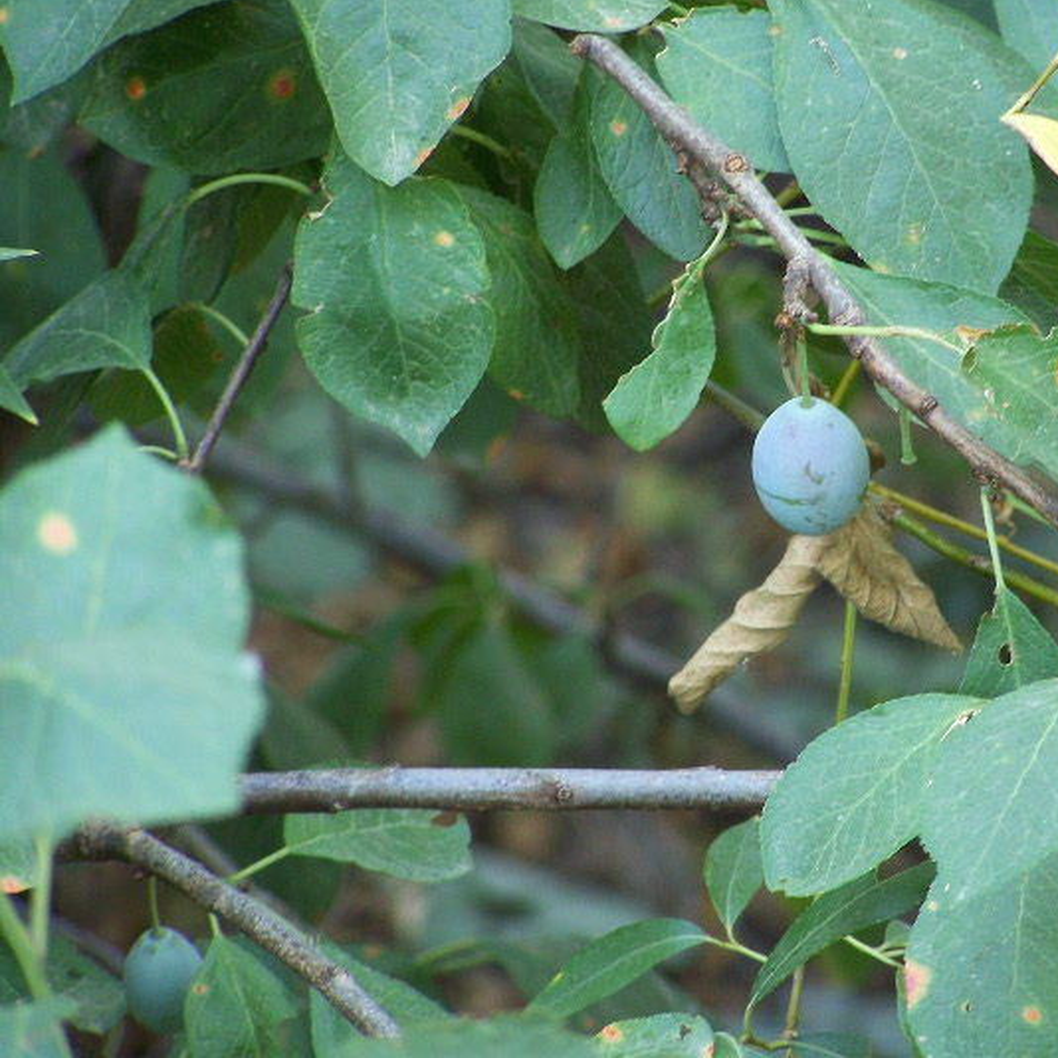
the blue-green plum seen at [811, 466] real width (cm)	1.9
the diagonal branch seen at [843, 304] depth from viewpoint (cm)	37.8
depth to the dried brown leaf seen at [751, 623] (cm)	41.4
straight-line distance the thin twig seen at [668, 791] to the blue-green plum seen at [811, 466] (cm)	6.3
